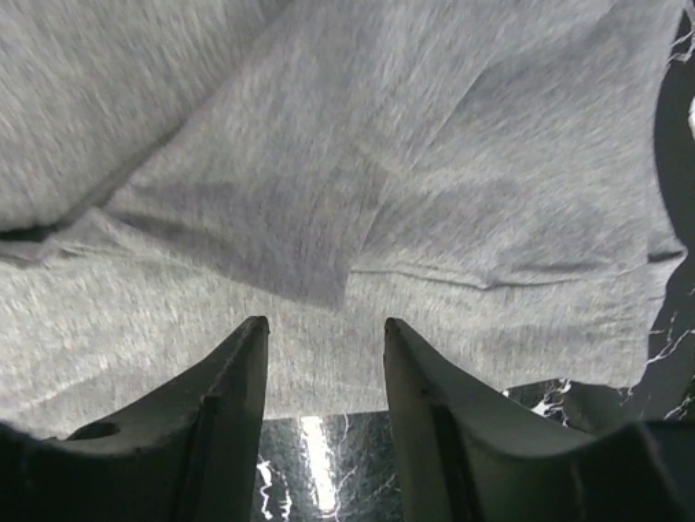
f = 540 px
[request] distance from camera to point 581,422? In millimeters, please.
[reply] Around 278 millimeters
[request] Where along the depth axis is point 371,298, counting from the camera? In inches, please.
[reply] Around 7.9 inches
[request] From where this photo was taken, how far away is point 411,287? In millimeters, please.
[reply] Around 201 millimeters
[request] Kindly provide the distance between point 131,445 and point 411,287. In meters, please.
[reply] Around 0.145 meters
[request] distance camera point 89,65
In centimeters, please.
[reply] Around 15.2 centimeters
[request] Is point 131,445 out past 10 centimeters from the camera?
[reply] No
